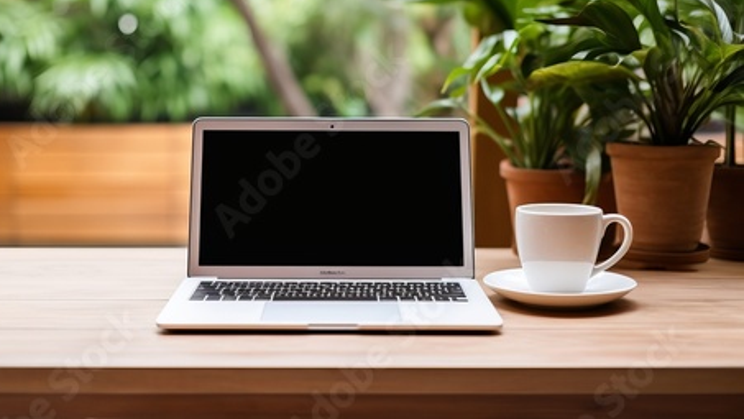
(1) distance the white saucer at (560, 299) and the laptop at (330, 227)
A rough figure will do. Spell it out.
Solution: Twenty-seven centimetres.
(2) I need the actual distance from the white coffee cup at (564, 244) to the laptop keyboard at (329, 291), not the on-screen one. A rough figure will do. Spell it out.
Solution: Twenty-five centimetres.
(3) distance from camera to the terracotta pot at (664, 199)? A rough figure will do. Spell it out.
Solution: One hundred sixty centimetres.
